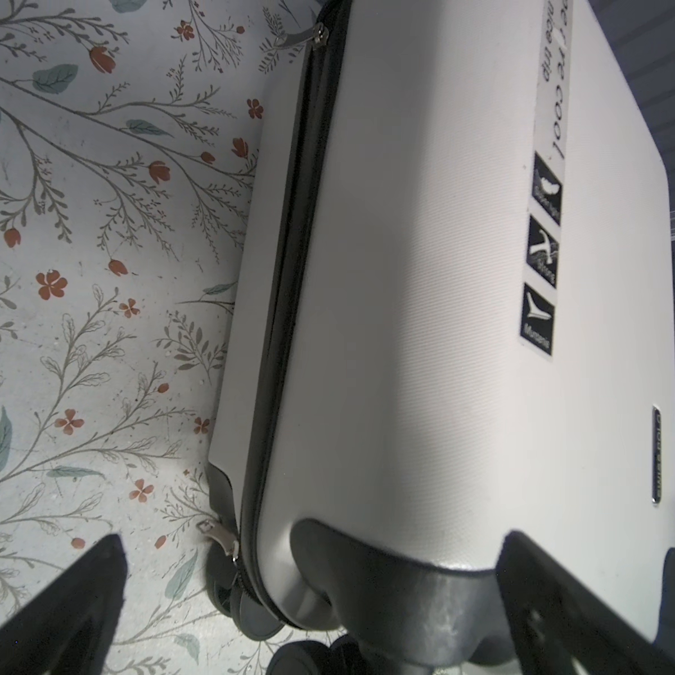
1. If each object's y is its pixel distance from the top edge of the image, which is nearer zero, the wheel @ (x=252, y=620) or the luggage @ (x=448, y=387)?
The luggage
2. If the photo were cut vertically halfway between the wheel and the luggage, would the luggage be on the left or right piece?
Right
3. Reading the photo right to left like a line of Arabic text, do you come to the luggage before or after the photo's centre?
Before
